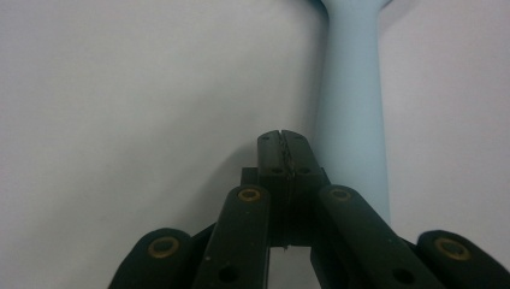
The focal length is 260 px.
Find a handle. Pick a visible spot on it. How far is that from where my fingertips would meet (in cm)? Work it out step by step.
Where the fingertips would meet: at (277, 162), depth ≈ 11.4 cm
Handle: at (351, 108), depth ≈ 9.7 cm
Forward = object depth − fingertip depth = 9.7 − 11.4 = -1.7 cm
Right of the fingertips ≈ 2.6 cm
Down from the fingertips ≈ -2.1 cm
Distance = √(forward² + right² + down²) = √((-1.7)² + 2.6² + (-2.1)²) = 3.7 cm
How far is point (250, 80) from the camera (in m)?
0.128
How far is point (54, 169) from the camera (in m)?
0.122
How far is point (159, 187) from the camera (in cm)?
11.8
